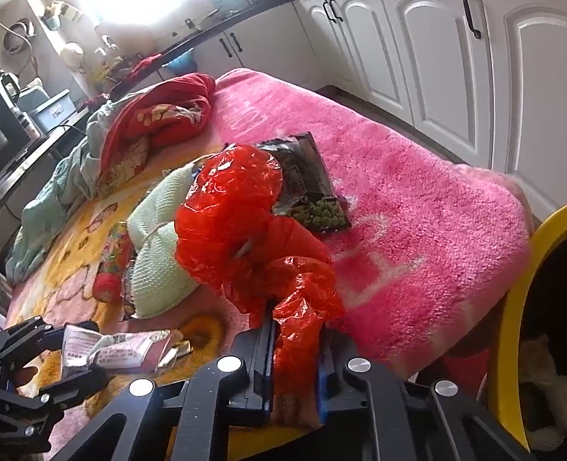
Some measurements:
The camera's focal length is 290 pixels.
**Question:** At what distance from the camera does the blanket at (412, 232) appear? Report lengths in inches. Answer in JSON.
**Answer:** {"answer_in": 6.5}

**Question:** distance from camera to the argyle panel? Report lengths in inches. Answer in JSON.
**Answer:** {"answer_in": null}

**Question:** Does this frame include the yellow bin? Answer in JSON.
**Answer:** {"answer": true}

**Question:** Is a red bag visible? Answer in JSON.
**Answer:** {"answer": true}

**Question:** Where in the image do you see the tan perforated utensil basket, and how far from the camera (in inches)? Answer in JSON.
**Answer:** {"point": null, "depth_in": null}

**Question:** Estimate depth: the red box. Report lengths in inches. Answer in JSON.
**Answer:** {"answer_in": null}

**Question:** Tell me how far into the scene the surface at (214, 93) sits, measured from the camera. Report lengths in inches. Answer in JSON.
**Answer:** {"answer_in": 24.0}

